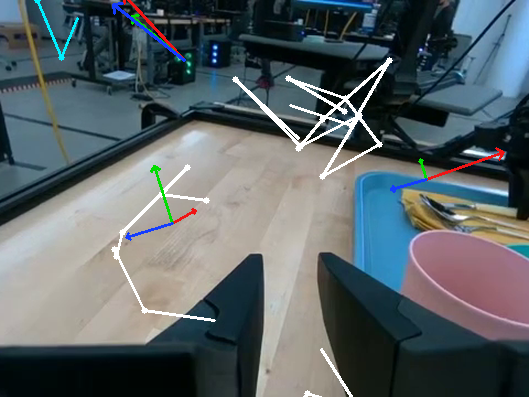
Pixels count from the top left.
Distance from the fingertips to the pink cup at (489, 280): 18.6 cm.
